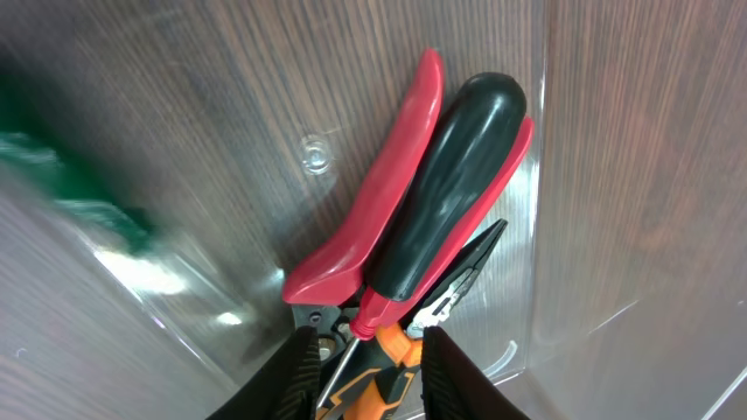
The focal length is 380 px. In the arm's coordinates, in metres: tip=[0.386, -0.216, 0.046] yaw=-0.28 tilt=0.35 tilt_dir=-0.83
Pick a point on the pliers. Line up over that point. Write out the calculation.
Pliers: at (358, 286)
Spot straight below the gripper: (340, 253)
Error right in the picture ≈ 0.005 m
Error up in the picture ≈ -0.015 m
Picture right, in the arm's axes = (cos(yaw), sin(yaw)) = (cos(-0.28), sin(-0.28)) = (0.961, -0.276)
Picture up, in the arm's axes = (-sin(yaw), cos(yaw)) = (0.276, 0.961)
Move = error right × picture right + error up × picture up = 0.005 × (0.961, -0.276) + (-0.015) × (0.276, 0.961) = (0.001, -0.016) m
Target = tip + move = (0.386, -0.216) + (0.001, -0.016) = (0.387, -0.232) m
Length of the move = √(0.001² + (-0.016)²) = 0.016 m
Lined up already (within 0.02 m)? 0.016 < 0.02, so yes
